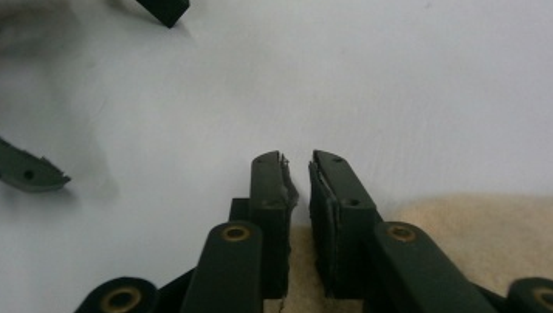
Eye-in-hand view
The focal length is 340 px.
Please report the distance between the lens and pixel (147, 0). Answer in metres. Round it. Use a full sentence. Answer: The estimated depth of pixel (147, 0) from the camera is 0.16 m.
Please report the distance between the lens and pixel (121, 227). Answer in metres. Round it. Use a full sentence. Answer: The estimated depth of pixel (121, 227) from the camera is 0.12 m.
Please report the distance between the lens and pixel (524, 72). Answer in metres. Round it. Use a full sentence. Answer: The estimated depth of pixel (524, 72) from the camera is 0.15 m.
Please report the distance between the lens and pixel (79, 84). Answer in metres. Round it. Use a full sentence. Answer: The estimated depth of pixel (79, 84) from the camera is 0.15 m.
